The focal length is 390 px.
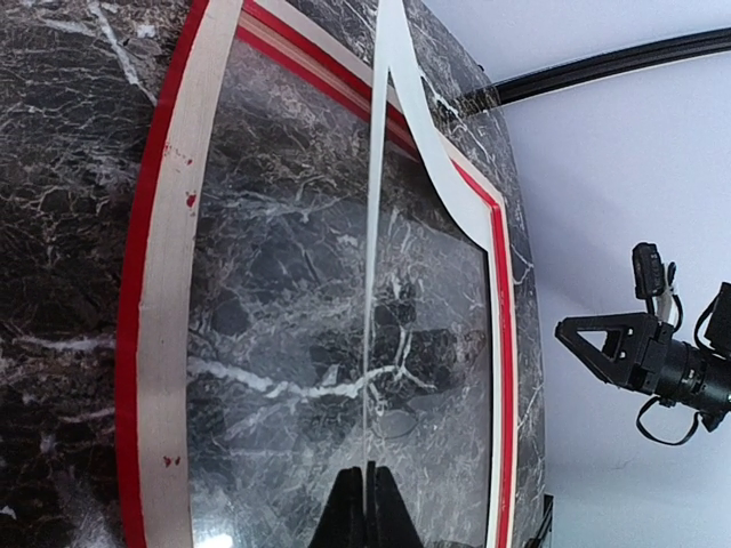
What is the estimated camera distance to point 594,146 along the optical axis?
54.1 centimetres

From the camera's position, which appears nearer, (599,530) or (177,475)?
(177,475)

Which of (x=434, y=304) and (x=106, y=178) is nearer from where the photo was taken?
(x=106, y=178)

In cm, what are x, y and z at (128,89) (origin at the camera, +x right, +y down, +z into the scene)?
(-8.0, -6.5, 11.1)

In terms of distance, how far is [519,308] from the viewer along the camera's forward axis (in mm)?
443

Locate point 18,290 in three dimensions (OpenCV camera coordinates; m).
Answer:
(-0.092, 0.004, 0.080)

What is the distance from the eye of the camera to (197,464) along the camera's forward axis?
115mm

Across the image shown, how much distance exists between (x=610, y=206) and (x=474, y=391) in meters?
0.434

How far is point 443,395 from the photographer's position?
0.258 m

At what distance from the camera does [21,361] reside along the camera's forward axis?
0.077 m

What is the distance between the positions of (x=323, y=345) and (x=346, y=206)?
2.88 inches

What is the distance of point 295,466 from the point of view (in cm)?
14.9

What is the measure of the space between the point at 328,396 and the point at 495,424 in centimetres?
22.7

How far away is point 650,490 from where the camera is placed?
1.483 feet

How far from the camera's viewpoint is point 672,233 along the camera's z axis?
46.3 centimetres

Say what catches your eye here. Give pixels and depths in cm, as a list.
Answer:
- mat [426, 128]: 27.0 cm

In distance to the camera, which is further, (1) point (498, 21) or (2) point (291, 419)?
(1) point (498, 21)

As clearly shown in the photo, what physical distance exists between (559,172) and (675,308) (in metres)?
0.356
